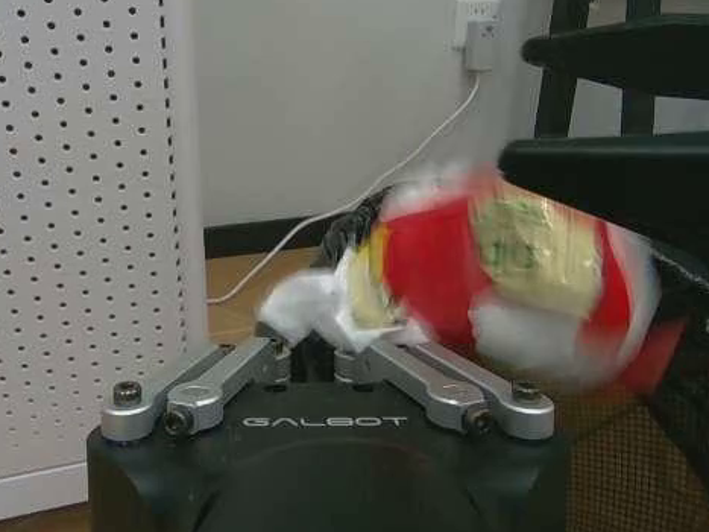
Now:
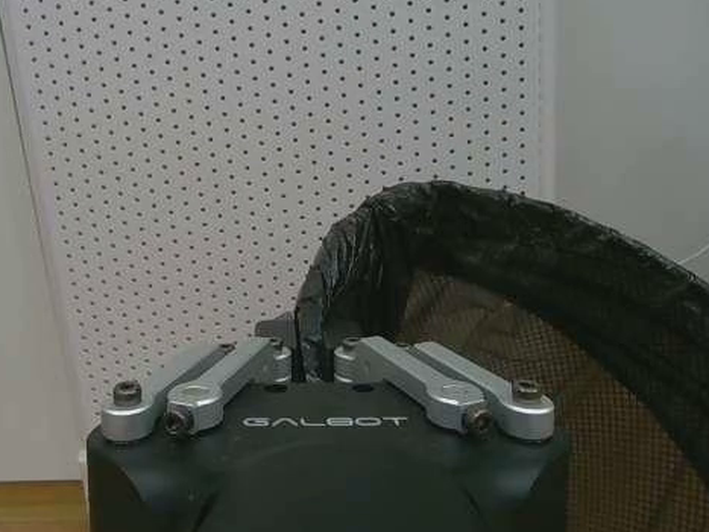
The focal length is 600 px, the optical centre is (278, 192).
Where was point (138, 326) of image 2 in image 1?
out of view
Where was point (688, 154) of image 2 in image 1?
[397, 59]
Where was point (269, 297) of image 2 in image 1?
out of view
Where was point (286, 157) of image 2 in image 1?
out of view
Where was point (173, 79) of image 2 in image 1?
out of view
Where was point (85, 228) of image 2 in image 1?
out of view
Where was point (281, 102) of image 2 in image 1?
out of view
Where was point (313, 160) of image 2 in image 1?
out of view
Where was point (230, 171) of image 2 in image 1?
out of view
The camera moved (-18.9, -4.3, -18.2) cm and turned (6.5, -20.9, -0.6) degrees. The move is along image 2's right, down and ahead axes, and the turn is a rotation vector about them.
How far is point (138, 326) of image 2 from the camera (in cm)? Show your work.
Match in image 1: out of view, so can't triangulate
Estimated depth ~ 66.5 cm
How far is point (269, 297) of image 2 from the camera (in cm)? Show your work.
Match in image 1: out of view, so can't triangulate
Estimated depth ~ 64.6 cm
